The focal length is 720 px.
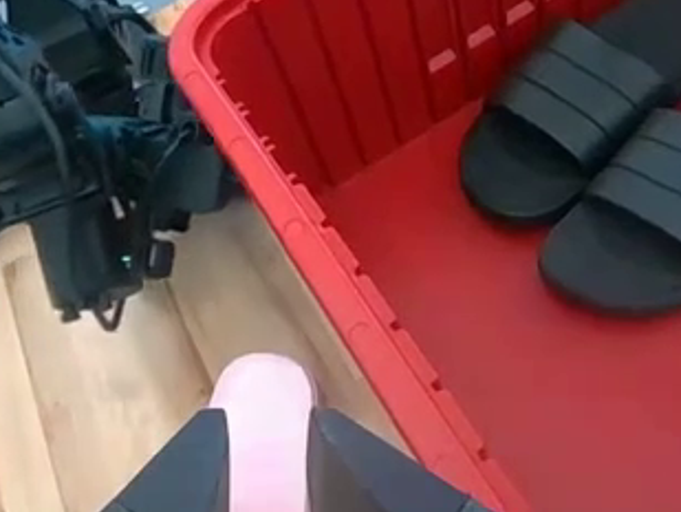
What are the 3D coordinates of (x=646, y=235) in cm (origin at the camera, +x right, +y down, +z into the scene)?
(18.4, -1.1, 48.4)

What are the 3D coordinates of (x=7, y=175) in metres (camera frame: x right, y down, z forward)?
(-0.191, -0.047, 0.390)

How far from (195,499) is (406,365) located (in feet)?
0.73

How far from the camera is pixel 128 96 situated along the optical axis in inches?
22.95

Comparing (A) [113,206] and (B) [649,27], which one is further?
(B) [649,27]

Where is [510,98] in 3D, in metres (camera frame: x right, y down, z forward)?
(0.113, -0.108, 0.533)

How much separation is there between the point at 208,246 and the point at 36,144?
0.23m

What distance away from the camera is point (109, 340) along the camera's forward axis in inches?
22.03

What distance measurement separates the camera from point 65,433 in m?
0.52

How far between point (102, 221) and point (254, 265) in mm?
168

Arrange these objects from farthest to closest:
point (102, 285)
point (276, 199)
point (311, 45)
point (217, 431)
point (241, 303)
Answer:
point (241, 303)
point (311, 45)
point (102, 285)
point (276, 199)
point (217, 431)

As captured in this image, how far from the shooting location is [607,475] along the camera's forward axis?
440mm

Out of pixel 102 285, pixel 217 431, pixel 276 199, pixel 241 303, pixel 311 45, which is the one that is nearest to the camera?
pixel 217 431

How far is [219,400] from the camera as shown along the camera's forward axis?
480 mm

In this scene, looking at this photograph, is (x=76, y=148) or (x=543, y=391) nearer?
(x=76, y=148)

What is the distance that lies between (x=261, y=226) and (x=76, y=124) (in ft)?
0.75

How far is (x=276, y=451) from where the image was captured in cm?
45.3

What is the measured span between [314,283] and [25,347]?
36.4 cm

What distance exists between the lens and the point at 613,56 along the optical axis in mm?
518

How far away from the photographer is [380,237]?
1.831 ft

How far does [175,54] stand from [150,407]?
25.8 cm

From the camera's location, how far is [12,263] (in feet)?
2.05

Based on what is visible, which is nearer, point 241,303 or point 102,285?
point 102,285
